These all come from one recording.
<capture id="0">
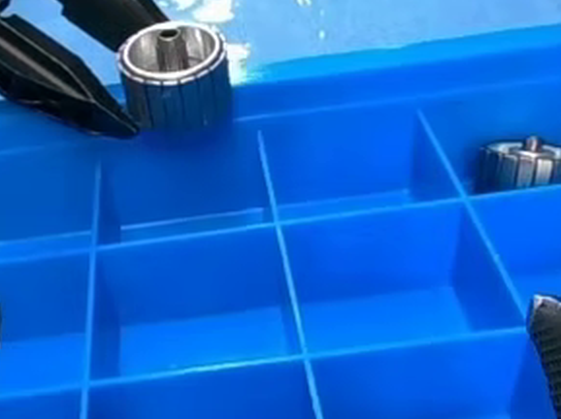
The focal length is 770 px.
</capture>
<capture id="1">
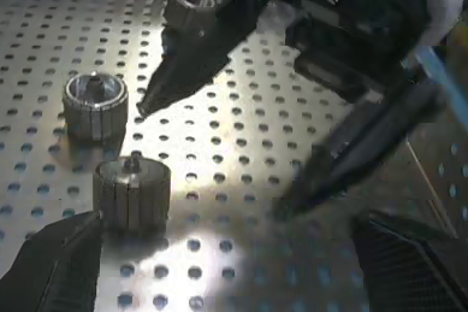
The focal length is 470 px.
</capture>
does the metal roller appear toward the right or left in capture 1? left
